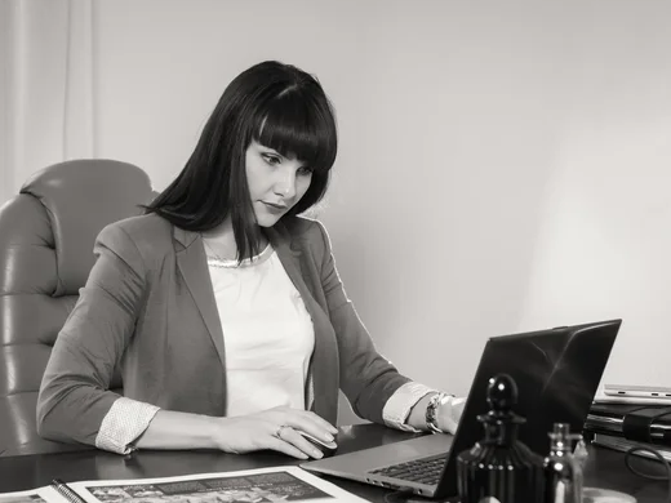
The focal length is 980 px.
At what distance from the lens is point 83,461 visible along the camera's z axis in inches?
54.4

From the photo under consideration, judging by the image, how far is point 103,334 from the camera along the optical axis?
165 cm

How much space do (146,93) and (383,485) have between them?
169cm

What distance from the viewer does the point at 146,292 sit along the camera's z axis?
1769 millimetres

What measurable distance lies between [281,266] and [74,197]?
0.45 metres

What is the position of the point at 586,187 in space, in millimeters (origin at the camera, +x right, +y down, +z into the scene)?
(693, -176, 2720)

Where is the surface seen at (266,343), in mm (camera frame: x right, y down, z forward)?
(-131, 175, 1866)

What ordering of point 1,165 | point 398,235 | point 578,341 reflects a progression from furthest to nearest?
point 398,235 > point 1,165 > point 578,341

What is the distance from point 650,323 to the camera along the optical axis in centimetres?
268

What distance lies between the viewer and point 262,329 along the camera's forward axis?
1.87 meters

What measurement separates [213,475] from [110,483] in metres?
0.14

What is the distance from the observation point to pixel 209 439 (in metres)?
1.45

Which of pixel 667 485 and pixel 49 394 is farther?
pixel 49 394

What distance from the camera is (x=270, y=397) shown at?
6.11 feet

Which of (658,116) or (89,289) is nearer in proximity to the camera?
(89,289)

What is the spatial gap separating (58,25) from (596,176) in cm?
148

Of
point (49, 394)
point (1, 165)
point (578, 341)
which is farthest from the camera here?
point (1, 165)

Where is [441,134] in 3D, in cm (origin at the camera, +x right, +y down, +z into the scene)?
(31, -34, 285)

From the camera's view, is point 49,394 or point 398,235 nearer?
point 49,394

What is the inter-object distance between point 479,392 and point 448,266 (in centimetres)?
186

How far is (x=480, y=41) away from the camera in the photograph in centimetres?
280

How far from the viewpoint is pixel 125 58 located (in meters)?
2.61

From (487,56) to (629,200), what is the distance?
22.3 inches
